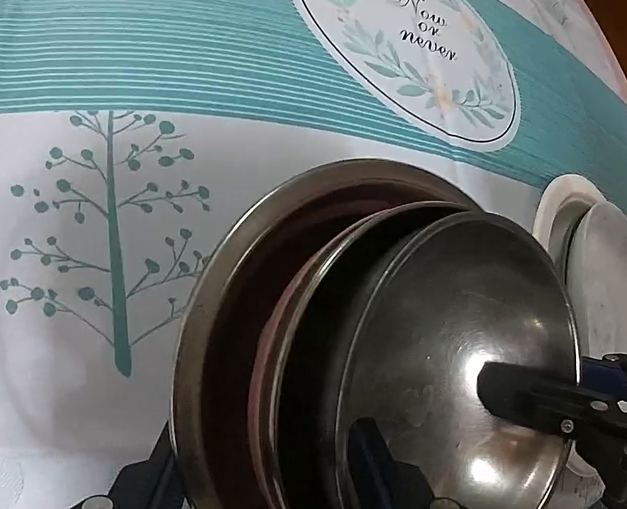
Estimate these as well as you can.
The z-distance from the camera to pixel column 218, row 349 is 3.8 in.
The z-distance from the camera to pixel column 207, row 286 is 3.9 in.
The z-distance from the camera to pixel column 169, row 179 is 6.2 in.
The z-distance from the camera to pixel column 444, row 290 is 5.1 in.
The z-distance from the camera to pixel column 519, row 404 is 5.0 in.
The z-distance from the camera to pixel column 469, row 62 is 11.0 in.
